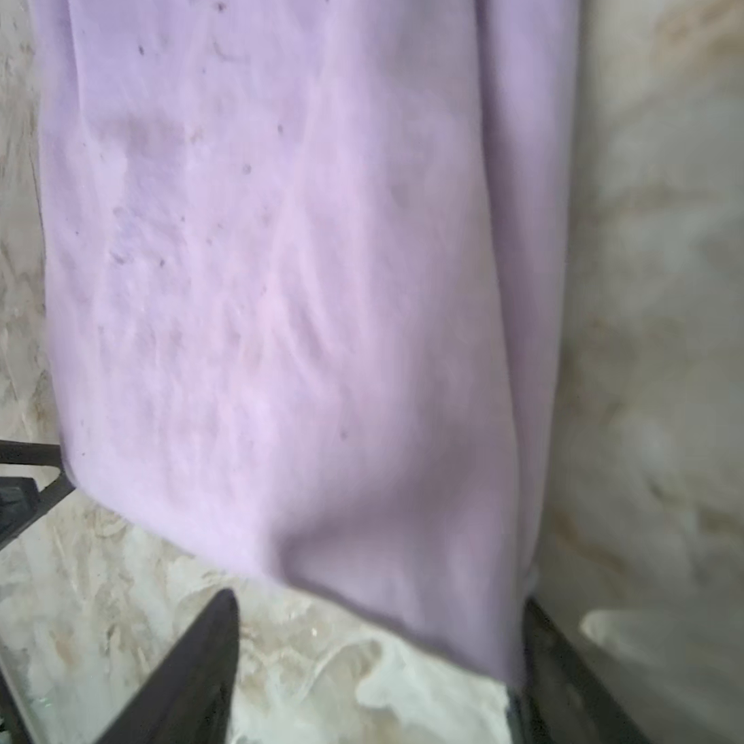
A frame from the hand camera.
Give the fingertip-relative position of the cloth at <306, 111>, gripper frame. Answer in inches. Number only. Positive means right and down and forward. (0, -3, 2)
